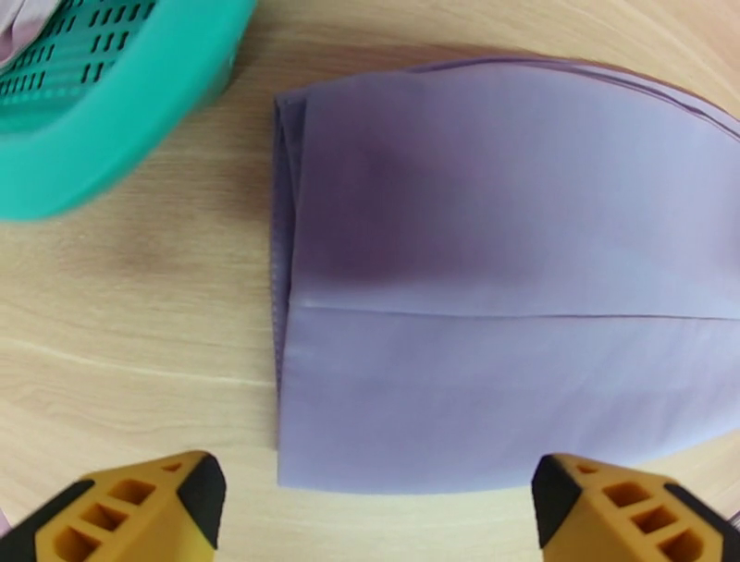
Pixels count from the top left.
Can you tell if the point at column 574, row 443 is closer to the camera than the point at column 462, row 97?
No.
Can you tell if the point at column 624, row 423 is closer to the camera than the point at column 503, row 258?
No.
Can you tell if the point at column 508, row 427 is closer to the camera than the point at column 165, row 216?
No.
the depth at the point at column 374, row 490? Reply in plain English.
Looking through the camera, the point at column 374, row 490 is about 0.155 m away.
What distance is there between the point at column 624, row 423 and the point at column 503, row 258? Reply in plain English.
distance from the point at column 624, row 423 to the point at column 503, row 258 is roughly 0.128 m
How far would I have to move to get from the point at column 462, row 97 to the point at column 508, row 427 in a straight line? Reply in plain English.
Straight-line distance, the point at column 462, row 97 to the point at column 508, row 427: 0.136 m.
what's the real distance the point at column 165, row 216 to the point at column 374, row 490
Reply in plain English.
The 3D distance between the point at column 165, row 216 and the point at column 374, row 490 comes to 0.145 m.
